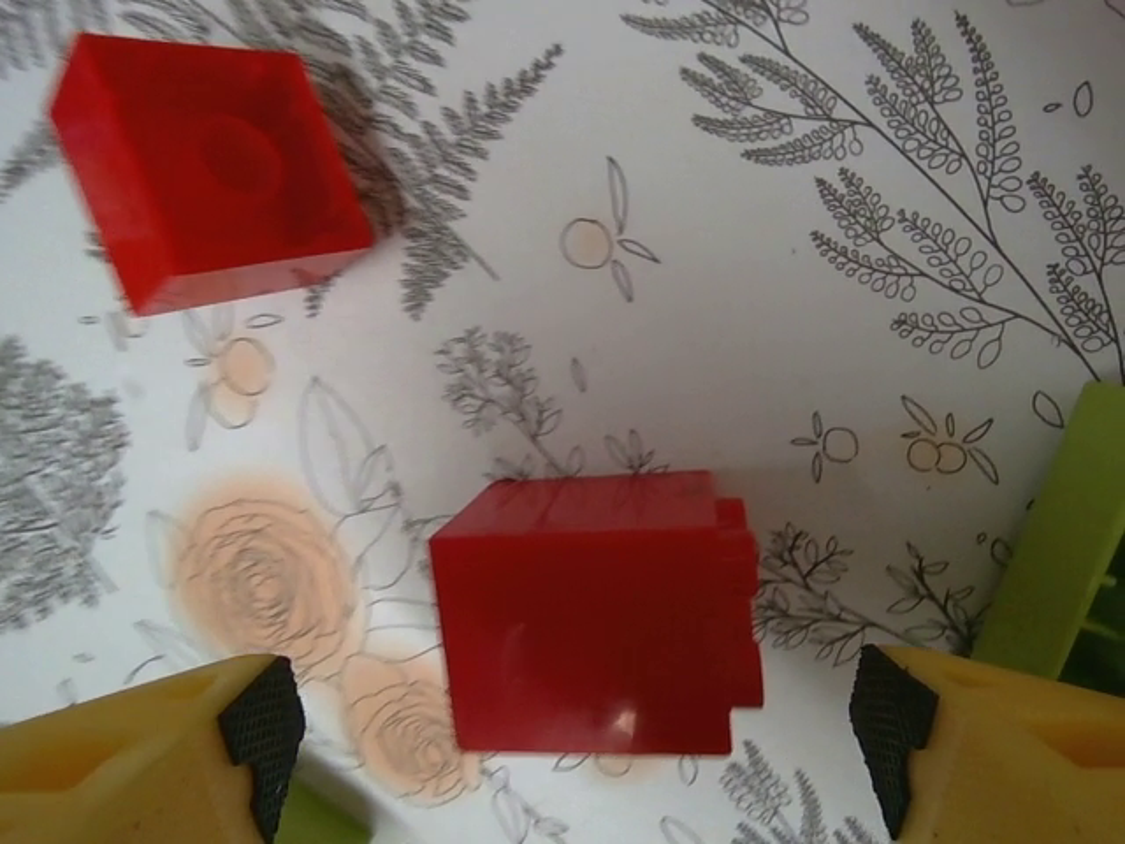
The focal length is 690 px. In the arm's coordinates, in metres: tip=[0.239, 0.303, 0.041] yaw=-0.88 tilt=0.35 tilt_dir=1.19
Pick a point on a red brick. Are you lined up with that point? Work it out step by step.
Red brick: at (595, 607)
Going straight down, the gripper lands at: (576, 683)
Offset right in the image ≈ 0.002 m
Offset up in the image ≈ 0.012 m
Image right, in the arm's axes = (cos(yaw), sin(yaw)) = (cos(-0.88), sin(-0.88)) = (0.637, -0.771)
Image up, in the arm's axes = (-sin(yaw), cos(yaw)) = (0.771, 0.637)
Move = offset right × image right + offset up × image up = 0.002 × (0.637, -0.771) + 0.012 × (0.771, 0.637) = (0.011, 0.006) m
Goal = tip + move = (0.239, 0.303) + (0.011, 0.006) = (0.250, 0.309) m
Distance to move = √(0.011² + 0.006²) = 0.013 m
Lined up (within 0.02 m)? 0.013 < 0.02, so yes
